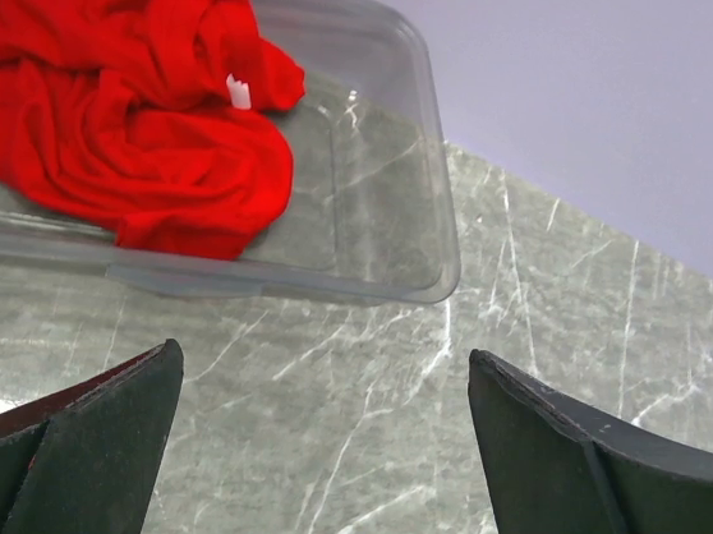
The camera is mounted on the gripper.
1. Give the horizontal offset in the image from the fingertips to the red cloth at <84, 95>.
Left 187 mm.
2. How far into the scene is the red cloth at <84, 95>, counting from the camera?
About 364 mm.
